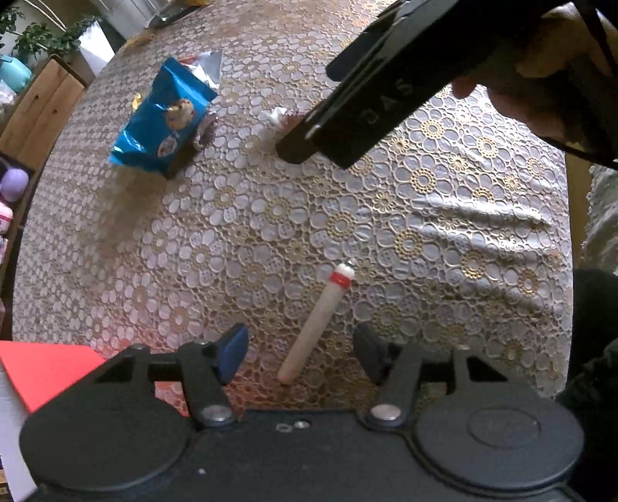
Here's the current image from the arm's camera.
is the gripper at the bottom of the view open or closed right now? it's open, with a clear gap between its two fingers.
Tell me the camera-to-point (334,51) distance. That's 226mm.
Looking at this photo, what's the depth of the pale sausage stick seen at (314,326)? It's roughly 171mm from the lens.
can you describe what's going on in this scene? a gripper is reaching over a table with a floral lace-style covering, where a pale stick with a red band near one end lies between its fingers. a blue packet and some other small wrappers sit further back, and a hand on the right is holding a black device over the table. there's also a bright red flat-looking thing at the left edge and some greenery in the top left corner.
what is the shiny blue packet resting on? it's lying on a table covered with a flower-patterned lacy cloth.
